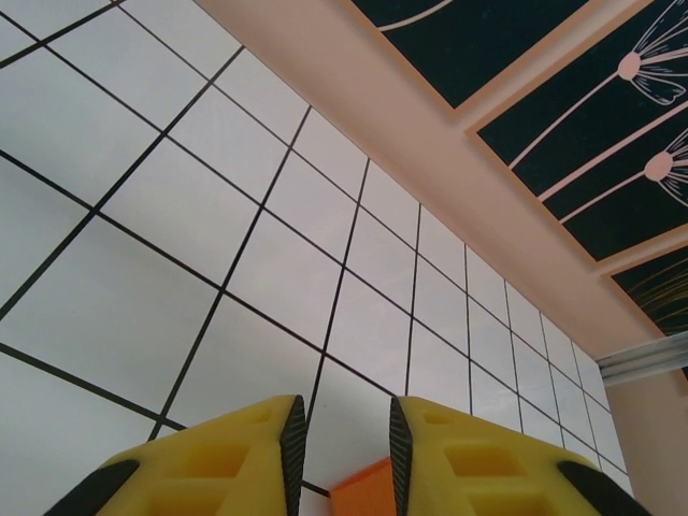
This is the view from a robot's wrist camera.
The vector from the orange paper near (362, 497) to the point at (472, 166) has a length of 17.0 inches.
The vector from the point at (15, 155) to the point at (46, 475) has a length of 7.4 inches.
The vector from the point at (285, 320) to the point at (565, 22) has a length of 16.4 inches.
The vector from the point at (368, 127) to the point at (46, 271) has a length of 16.2 inches.
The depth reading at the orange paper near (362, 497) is 12.2 inches.
